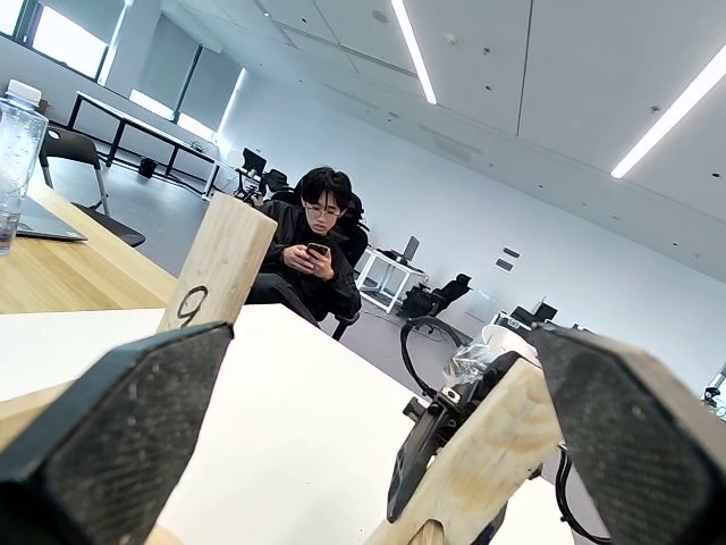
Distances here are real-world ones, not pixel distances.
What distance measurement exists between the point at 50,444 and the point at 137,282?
0.61 meters

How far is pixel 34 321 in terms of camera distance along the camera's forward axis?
0.36 metres

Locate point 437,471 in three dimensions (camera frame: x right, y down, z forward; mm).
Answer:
(35, 94, 187)

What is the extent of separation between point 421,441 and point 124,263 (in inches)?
23.90

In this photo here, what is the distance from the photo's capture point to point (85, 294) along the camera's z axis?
0.46 meters

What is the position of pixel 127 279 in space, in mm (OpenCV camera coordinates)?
(-391, -30, 548)

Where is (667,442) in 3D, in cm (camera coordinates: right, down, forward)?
(4.6, 2.3, 5.4)

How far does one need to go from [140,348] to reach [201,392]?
21mm

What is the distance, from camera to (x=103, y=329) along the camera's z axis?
40.2 centimetres

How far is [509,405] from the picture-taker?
0.562 ft

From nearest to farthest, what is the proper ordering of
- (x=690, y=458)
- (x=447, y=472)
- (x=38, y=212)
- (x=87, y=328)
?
(x=690, y=458), (x=447, y=472), (x=87, y=328), (x=38, y=212)

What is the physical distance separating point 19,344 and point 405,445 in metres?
0.37

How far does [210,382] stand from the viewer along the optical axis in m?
0.08

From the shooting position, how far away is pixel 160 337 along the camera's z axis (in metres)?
0.07

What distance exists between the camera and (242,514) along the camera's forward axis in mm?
286

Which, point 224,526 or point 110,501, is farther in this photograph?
point 224,526

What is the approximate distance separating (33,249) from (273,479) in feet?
1.57

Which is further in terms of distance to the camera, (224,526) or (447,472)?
(224,526)

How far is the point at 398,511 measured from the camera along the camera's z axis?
19.9 centimetres

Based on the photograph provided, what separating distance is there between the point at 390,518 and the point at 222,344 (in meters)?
0.17

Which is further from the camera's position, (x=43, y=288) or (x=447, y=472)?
(x=43, y=288)

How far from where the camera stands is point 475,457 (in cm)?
17.9

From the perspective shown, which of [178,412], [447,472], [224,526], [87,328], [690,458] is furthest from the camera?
[87,328]
